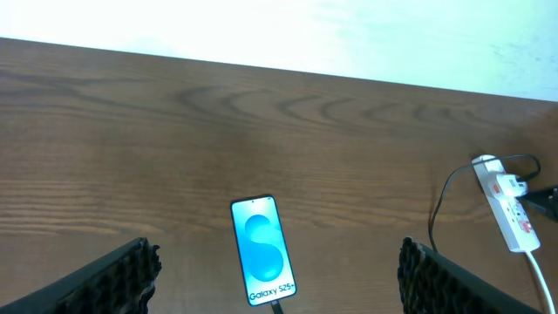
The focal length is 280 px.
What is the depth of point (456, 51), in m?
0.628
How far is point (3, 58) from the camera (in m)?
0.487
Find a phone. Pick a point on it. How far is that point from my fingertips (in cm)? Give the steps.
Where the fingertips would meet: at (278, 257), depth ≈ 9.5 cm
Phone: at (266, 267), depth ≈ 42.9 cm
Forward = object depth - fingertip depth = 42.9 - 9.5 = 33.4 cm
Right of the fingertips ≈ -2.2 cm
Down from the fingertips ≈ 13.3 cm
Straight-line distance = √(forward² + right² + down²) = √(33.4² + (-2.2)² + 13.3²) = 36.0 cm
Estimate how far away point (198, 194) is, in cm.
46.3
